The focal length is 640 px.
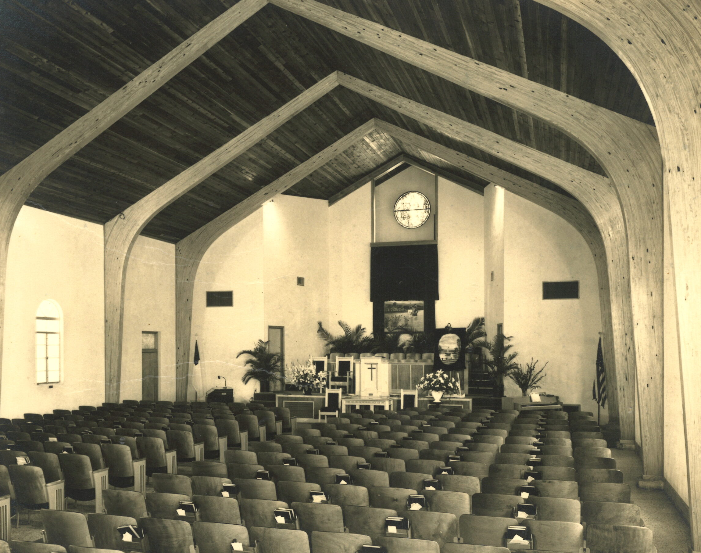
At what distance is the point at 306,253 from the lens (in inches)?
873

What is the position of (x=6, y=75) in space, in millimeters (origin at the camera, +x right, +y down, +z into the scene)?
(-5028, -2933, 9435)

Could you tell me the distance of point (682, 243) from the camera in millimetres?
5630

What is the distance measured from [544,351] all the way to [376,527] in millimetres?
13103

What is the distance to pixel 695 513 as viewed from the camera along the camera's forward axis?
577 cm

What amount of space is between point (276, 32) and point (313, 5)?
60.7 inches

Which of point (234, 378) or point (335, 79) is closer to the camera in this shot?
point (335, 79)

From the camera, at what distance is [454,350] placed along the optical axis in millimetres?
21029

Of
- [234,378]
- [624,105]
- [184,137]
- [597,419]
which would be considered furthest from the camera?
[234,378]

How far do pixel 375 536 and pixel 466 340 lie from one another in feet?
53.3

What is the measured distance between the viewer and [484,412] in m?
12.6

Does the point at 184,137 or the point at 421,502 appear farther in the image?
the point at 184,137

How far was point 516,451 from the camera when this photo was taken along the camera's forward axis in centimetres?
816

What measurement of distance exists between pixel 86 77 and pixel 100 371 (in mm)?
7696

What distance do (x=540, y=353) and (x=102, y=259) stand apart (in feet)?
37.8

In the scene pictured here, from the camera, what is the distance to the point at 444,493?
5.70m

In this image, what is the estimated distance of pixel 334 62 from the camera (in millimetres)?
13805

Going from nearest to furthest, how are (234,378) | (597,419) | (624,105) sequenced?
(624,105) → (597,419) → (234,378)

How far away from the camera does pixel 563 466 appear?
7093 millimetres

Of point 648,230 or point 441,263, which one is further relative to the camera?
point 441,263

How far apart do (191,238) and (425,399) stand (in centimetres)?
836

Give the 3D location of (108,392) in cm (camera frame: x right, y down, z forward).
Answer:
(-590, 282, 1572)

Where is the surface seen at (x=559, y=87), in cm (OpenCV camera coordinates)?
(298, -268, 916)
